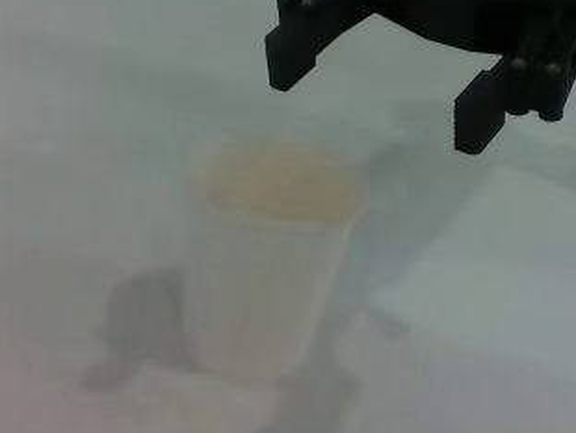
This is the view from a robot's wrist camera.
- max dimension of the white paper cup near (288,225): 9.6 cm
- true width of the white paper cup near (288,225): 5.7 cm
